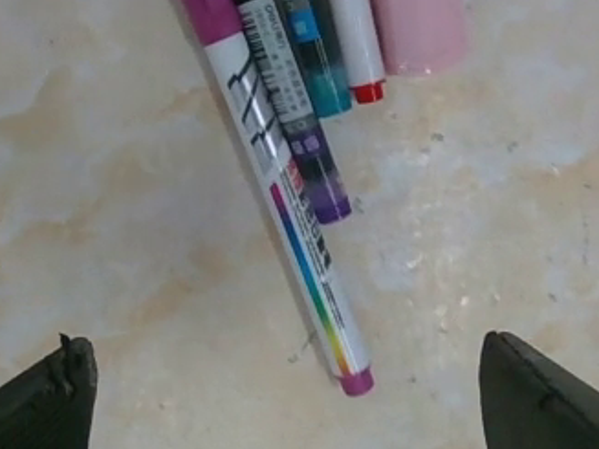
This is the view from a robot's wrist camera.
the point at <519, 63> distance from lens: 8 inches
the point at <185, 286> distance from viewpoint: 8 inches
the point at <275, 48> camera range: 7 inches
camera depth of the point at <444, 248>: 9 inches
